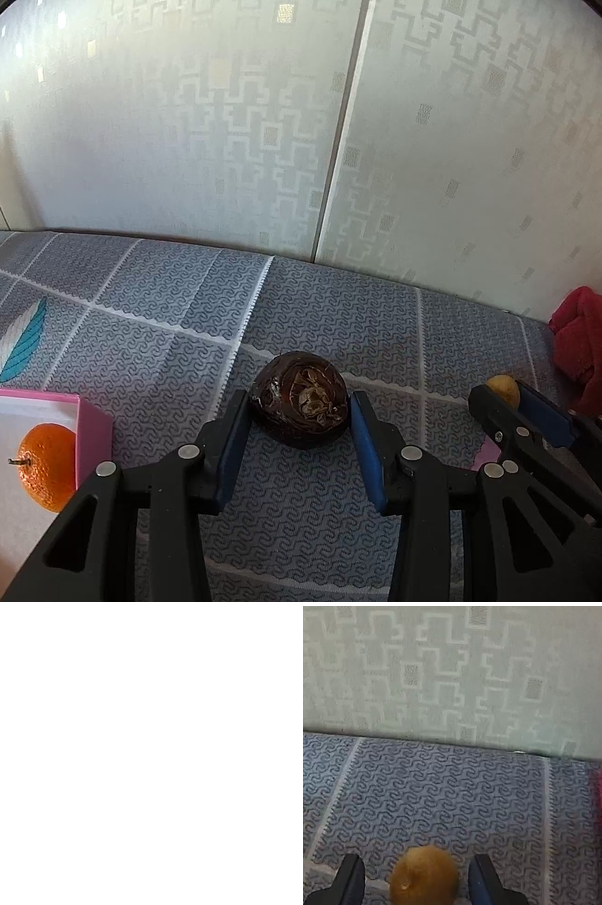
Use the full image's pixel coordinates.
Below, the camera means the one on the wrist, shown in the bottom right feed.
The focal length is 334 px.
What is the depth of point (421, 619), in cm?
13.9
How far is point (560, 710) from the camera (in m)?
0.160
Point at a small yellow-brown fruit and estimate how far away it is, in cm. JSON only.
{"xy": [424, 883], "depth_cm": 11.5}
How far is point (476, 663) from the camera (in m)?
0.152
